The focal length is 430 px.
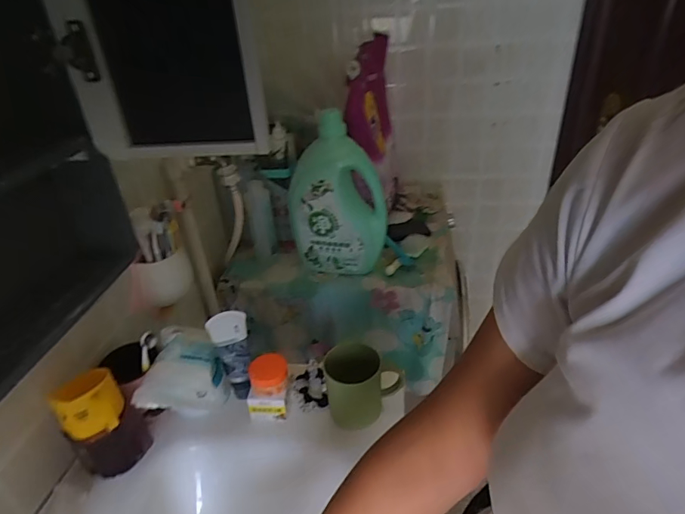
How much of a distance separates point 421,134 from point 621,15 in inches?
23.02

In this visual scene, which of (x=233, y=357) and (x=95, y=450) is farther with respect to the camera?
(x=233, y=357)

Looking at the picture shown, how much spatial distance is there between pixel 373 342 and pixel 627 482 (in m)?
0.895

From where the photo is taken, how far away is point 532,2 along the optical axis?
3.444 feet

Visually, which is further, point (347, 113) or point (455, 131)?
point (455, 131)

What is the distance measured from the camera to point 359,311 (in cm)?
101.9

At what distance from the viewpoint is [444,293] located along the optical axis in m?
0.964

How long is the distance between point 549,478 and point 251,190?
0.939 meters

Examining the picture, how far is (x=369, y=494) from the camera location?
358 millimetres

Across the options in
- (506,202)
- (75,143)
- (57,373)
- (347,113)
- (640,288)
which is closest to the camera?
(640,288)

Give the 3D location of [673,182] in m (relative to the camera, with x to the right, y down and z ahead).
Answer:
(0.148, -0.033, 0.195)

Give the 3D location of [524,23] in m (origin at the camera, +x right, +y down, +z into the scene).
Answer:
(0.453, -0.580, 1.080)

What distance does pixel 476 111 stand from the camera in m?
1.267

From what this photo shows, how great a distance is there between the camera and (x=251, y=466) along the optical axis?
0.643 meters

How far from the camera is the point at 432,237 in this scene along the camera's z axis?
44.77 inches

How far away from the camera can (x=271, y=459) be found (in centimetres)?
64.9

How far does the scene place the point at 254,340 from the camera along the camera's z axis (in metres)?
1.106

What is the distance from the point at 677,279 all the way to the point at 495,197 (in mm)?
1350

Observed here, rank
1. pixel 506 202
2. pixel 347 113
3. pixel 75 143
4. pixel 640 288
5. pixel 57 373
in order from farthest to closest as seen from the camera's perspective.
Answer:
1. pixel 506 202
2. pixel 347 113
3. pixel 57 373
4. pixel 75 143
5. pixel 640 288

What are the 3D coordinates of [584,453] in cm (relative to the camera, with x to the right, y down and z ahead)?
(10.6, 8.6, 19.0)

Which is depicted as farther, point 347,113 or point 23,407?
point 347,113

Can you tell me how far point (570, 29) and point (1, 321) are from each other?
4.474 feet

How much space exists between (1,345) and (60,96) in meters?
0.292
